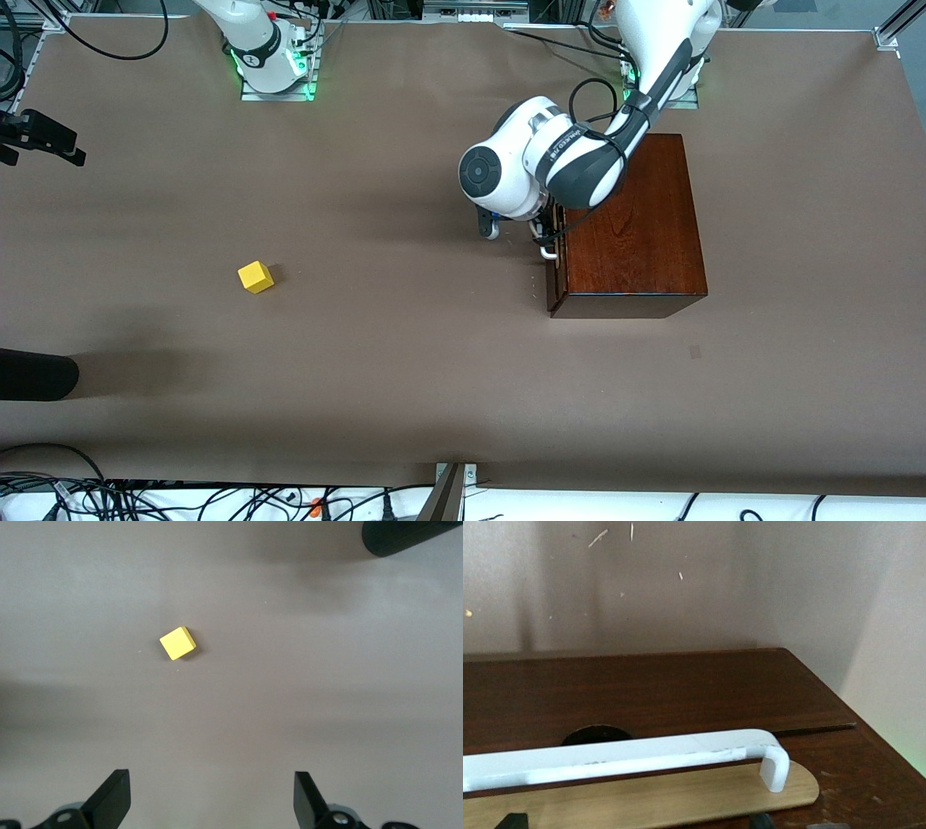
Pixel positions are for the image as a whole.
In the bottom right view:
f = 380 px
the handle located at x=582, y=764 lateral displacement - Left by 2 cm
